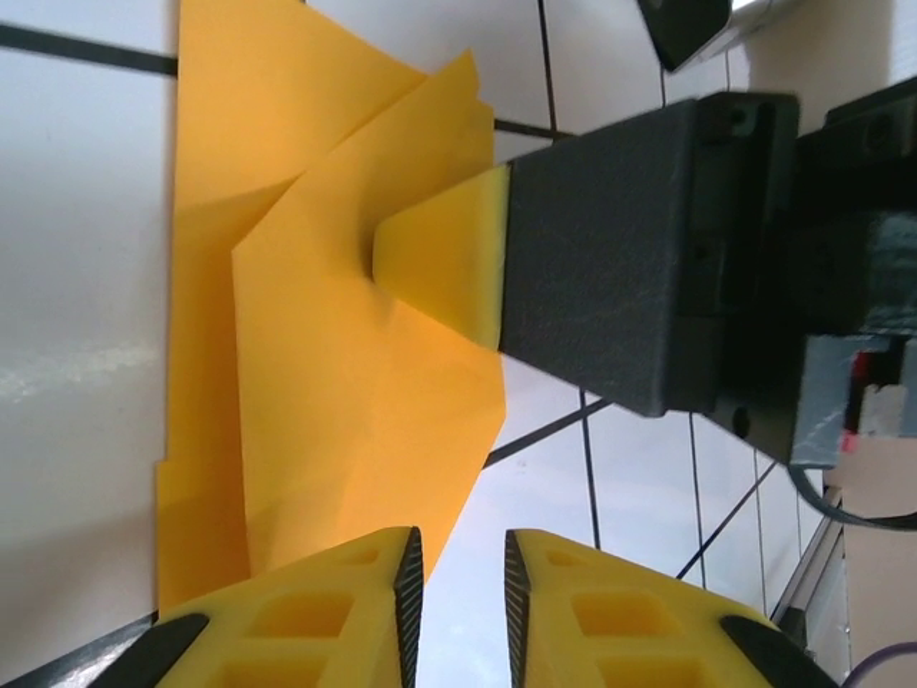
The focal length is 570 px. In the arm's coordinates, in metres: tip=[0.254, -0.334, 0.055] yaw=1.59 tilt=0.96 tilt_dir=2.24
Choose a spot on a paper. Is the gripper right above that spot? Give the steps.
Paper: pixel (374, 407)
Going straight down, the gripper lands at: (308, 511)
Gap right in the image: about 0.018 m
Gap up in the image: about 0.022 m
Image right, in the arm's axes = (cos(yaw), sin(yaw)) = (cos(1.59), sin(1.59)) = (-0.019, 1.000)
Image up, in the arm's axes = (-sin(yaw), cos(yaw)) = (-1.000, -0.019)
Move = gap right * image right + gap up * image up = 0.018 * (-0.019, 1.000) + 0.022 * (-1.000, -0.019) = (-0.022, 0.018) m
New position = tip + move = (0.254, -0.334) + (-0.022, 0.018) = (0.232, -0.316) m
Distance to move = sqrt((-0.022)^2 + 0.018^2) = 0.028 m
Lined up (within 0.02 m)? 0.028 >= 0.02, so no
